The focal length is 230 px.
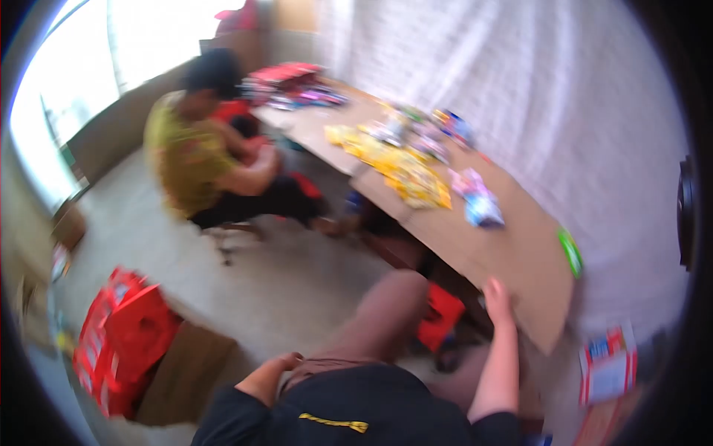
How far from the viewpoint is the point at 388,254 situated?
3.459 ft

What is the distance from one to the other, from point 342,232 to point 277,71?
1.099 m

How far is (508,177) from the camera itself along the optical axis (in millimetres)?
880

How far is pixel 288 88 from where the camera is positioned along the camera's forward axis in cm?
116.0

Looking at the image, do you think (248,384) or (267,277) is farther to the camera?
(267,277)

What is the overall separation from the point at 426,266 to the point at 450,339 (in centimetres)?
36.0

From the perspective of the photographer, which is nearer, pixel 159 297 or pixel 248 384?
pixel 248 384

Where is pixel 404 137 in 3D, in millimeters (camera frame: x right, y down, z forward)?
(255, -336, 941)

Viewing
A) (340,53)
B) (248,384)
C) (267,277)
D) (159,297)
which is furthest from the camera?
(340,53)

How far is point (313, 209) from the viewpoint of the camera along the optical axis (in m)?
1.001

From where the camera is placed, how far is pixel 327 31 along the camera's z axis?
1138 millimetres

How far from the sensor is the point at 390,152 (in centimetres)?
88.6

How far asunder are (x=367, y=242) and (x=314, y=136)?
546 millimetres

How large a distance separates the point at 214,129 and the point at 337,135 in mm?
522

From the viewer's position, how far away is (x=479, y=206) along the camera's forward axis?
0.714 m

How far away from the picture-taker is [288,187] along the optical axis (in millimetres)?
925

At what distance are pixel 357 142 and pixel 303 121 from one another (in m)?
0.315

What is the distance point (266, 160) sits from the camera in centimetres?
87.8

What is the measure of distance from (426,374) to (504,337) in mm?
505

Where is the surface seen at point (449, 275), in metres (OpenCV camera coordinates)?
(0.467, 0.282, 0.946)

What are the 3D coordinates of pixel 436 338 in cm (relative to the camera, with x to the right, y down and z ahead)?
(35.7, 50.0, 76.8)

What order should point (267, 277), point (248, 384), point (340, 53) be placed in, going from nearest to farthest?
point (248, 384) → point (267, 277) → point (340, 53)
